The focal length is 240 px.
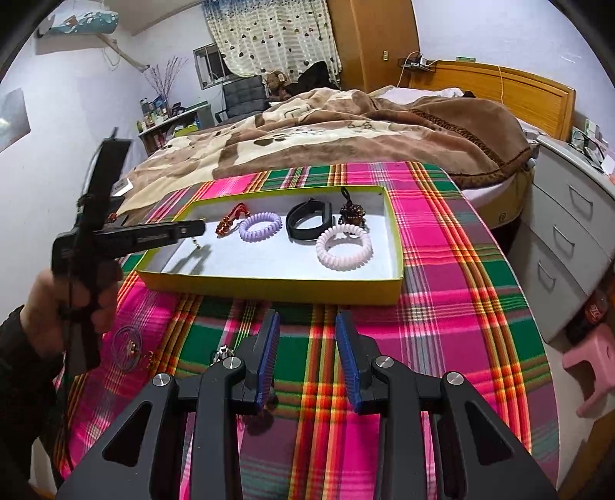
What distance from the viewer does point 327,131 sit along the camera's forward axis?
80.8 cm

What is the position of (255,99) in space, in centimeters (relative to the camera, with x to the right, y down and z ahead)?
(-53.2, -165.1, 203.2)

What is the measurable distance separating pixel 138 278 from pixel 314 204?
0.852 ft

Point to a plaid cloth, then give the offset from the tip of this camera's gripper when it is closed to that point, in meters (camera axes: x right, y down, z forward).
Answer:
[442,307], offset (0.114, 0.005, 0.044)

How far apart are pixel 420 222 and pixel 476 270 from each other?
0.09 m

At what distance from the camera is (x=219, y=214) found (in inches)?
13.03

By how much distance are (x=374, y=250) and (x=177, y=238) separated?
0.19 metres

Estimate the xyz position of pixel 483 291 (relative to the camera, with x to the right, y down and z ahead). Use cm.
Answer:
(16.4, 3.1, 17.2)

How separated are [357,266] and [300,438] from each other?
6.18 inches

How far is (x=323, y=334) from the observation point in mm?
178

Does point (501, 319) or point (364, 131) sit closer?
point (501, 319)

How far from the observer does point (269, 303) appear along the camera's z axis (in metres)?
0.21

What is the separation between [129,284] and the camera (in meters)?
0.26

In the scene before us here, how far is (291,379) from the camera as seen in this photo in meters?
0.15

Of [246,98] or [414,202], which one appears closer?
[414,202]

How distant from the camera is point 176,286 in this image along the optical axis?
0.731 ft

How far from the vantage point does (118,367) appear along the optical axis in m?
0.17

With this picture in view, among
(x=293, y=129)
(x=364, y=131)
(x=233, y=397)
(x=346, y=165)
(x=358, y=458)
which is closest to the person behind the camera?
(x=233, y=397)
